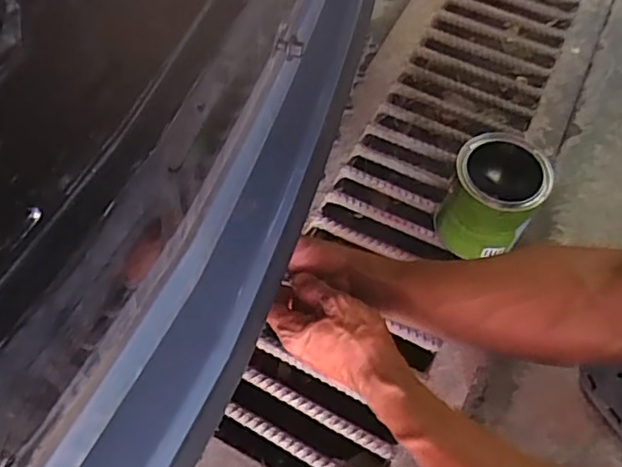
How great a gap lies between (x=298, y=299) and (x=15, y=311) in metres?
0.340

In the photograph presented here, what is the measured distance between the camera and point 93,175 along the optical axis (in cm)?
20.7

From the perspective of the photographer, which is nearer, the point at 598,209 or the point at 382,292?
the point at 382,292

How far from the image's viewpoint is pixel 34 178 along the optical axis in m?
0.266

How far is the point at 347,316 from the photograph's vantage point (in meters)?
0.462

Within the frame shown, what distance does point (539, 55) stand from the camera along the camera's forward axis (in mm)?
1038

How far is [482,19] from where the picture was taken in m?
1.060

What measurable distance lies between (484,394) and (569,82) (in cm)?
55.3

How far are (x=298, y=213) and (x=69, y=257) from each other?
0.341 meters

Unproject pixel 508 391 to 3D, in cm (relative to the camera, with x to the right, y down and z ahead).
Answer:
(22.8, 18.3, 66.0)

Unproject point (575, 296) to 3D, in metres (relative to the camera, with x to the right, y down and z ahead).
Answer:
(0.179, 0.043, 0.386)

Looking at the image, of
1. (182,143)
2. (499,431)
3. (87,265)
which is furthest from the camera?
(499,431)

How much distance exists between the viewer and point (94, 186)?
0.205 metres

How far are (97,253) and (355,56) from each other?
0.466m

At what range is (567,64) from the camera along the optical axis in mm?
947

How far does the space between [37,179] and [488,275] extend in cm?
33.8

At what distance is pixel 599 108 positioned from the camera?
0.895 m

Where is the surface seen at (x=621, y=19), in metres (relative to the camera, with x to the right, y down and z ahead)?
(0.543, -0.374, 0.998)

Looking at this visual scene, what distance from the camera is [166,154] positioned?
0.735 feet

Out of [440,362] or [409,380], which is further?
[440,362]

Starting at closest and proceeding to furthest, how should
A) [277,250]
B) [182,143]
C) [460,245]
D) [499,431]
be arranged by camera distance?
[182,143] → [277,250] → [499,431] → [460,245]

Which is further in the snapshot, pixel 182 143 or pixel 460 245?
pixel 460 245

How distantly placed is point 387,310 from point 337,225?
0.941 ft
